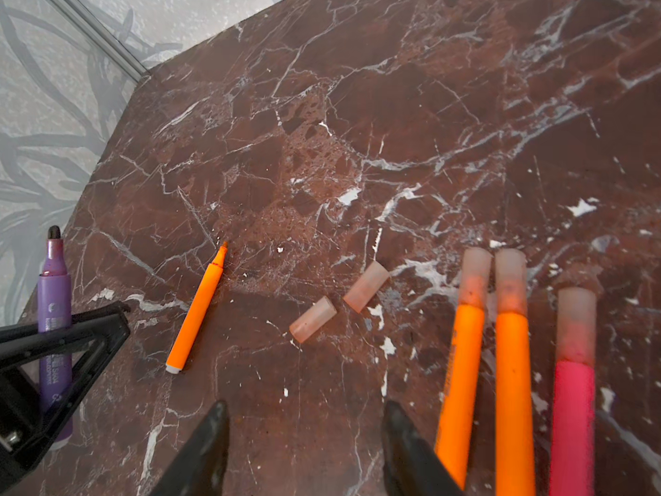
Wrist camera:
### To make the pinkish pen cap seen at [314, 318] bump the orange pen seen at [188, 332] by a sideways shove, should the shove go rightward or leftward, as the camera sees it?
leftward

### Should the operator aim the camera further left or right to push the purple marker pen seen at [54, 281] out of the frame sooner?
right

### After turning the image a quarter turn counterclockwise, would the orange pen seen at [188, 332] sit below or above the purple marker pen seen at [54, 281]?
above

